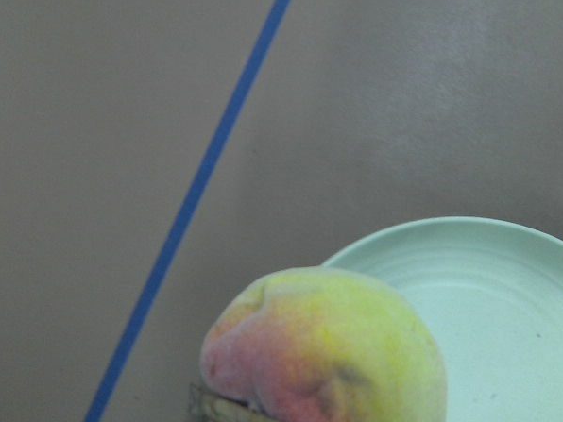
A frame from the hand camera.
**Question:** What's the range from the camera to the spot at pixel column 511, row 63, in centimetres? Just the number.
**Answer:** 26.6

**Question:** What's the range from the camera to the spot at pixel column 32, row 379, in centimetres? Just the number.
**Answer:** 28.3

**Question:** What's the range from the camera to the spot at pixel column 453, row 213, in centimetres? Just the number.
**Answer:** 26.3

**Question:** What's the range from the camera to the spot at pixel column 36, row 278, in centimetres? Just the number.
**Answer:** 28.8

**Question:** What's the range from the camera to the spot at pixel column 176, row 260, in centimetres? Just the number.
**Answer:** 27.9

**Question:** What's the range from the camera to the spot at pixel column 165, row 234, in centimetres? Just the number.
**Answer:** 28.1

